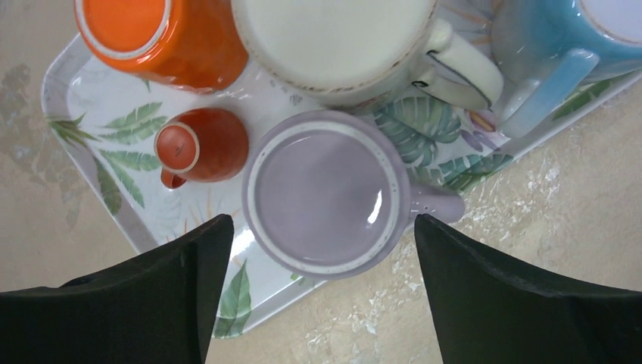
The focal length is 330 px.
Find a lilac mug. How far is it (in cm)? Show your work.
Position in the image: (333, 201)
Edges: (260, 141), (392, 248)
Span in the image = sqrt((392 - 260)^2 + (248 - 141)^2) = 170 px
Physical span: about 9.9 cm
Depth = focal length * physical span / span in the image = 330 * 9.9 / 170 = 19.2 cm
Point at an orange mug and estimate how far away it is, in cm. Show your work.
Position in the image: (201, 143)
Edges: (156, 153), (247, 139)
Span in the image = sqrt((247 - 156)^2 + (153 - 139)^2) = 92 px
Physical span: about 7.1 cm
Depth = focal length * physical span / span in the image = 330 * 7.1 / 92 = 25.5 cm
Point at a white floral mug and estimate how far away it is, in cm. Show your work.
Position in the image: (344, 48)
Edges: (251, 56), (484, 56)
Span in the image = 484 - 251 = 233 px
Physical span: about 11.8 cm
Depth = focal length * physical span / span in the image = 330 * 11.8 / 233 = 16.7 cm
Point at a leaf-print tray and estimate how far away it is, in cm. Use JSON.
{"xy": [107, 109], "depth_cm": 31.2}
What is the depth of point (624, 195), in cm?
24.4
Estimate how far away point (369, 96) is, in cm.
17.8
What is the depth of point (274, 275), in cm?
30.0
